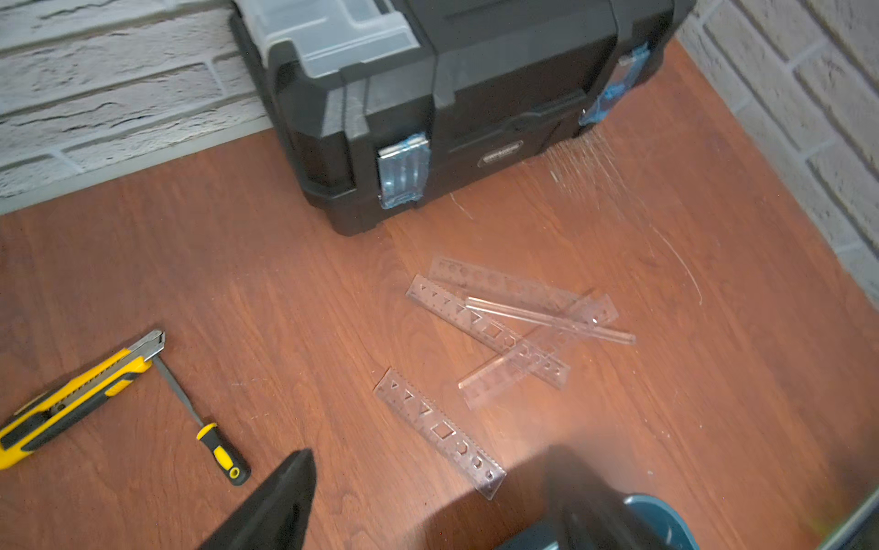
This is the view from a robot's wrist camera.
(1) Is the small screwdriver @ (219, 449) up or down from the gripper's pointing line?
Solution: For pointing at the small screwdriver @ (219, 449), the required vertical shift in the gripper's own frame is down.
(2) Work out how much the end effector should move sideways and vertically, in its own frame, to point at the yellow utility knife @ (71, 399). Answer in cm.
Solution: Move the gripper 33.9 cm left and 13.4 cm down.
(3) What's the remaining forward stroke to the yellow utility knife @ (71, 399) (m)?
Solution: 0.146 m in the pointing direction.
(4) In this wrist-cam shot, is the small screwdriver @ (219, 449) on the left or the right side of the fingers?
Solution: I'd say left.
